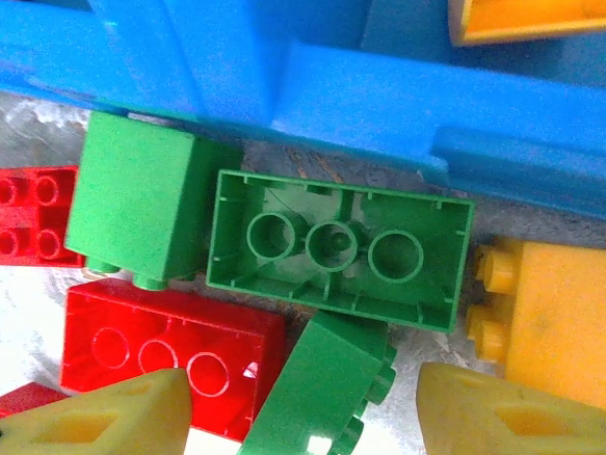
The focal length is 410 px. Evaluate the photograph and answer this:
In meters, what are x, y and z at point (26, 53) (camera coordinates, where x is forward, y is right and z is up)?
(0.081, -0.056, 0.035)

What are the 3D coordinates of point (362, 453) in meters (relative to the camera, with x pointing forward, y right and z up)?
(0.124, 0.018, -0.070)

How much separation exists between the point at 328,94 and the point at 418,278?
60mm

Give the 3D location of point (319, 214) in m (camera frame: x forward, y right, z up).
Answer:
(0.120, 0.005, 0.004)

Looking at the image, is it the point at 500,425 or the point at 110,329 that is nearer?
the point at 500,425

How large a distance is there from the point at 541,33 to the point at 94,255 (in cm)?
11.8

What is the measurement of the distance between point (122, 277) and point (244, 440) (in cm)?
7.4

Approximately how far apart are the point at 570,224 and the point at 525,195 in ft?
0.108

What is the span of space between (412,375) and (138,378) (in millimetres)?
77

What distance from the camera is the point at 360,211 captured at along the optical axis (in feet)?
0.376

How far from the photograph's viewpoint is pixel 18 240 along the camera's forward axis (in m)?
0.125

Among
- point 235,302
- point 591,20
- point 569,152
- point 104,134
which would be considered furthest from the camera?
point 235,302

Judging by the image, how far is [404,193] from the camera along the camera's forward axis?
95 mm

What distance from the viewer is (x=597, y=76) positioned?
10.2cm

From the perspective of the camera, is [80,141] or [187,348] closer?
[187,348]

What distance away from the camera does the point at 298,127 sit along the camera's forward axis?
68 millimetres

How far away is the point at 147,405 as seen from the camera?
2.81 inches

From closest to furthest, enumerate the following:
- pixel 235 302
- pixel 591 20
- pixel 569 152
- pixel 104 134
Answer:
pixel 569 152
pixel 591 20
pixel 104 134
pixel 235 302

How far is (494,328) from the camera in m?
0.089

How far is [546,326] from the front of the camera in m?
0.082

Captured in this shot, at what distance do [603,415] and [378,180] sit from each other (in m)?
0.074

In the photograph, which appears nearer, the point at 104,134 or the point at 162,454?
the point at 162,454

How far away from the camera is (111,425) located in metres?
0.065
